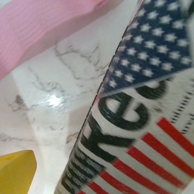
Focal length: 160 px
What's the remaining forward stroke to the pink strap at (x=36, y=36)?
Around 40 millimeters to go.
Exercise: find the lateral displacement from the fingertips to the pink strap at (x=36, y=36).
Should be 51 millimeters left.
